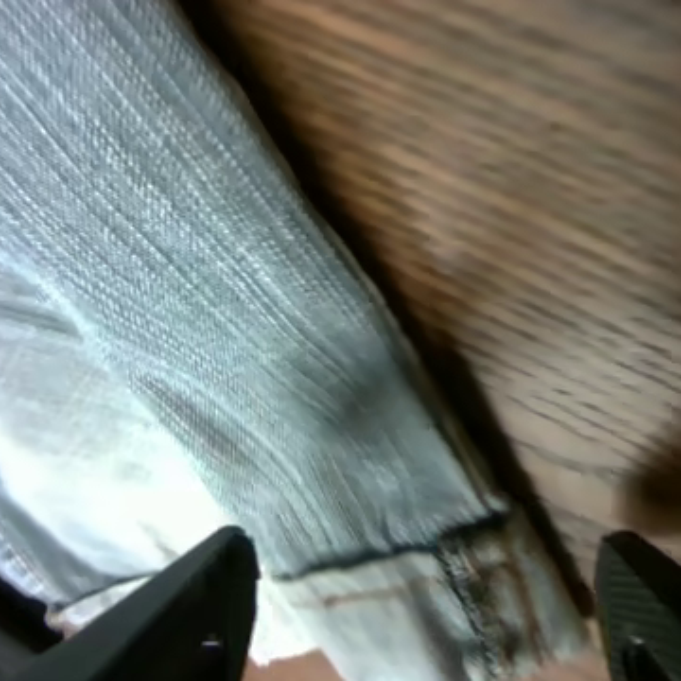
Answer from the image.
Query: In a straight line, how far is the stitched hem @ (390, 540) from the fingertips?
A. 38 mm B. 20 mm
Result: B
